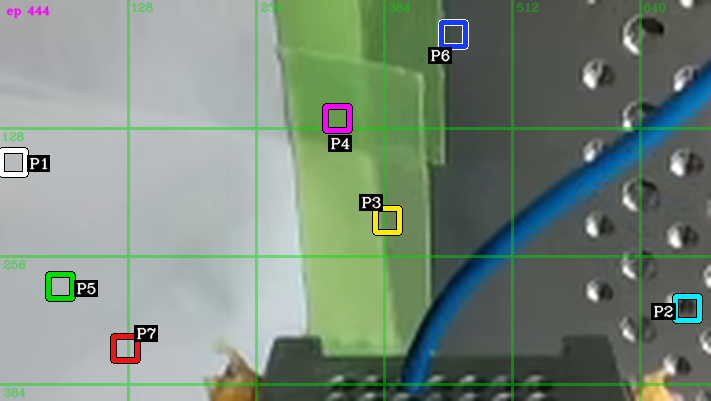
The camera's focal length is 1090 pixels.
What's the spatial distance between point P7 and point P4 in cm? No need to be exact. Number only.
14
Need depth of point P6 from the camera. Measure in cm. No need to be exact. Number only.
26
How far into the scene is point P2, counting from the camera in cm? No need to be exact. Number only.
27
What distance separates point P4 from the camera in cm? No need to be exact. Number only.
28
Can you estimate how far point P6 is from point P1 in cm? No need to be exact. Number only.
17
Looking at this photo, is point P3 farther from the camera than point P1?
No.
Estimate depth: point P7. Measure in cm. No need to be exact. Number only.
38
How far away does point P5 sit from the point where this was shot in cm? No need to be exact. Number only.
38
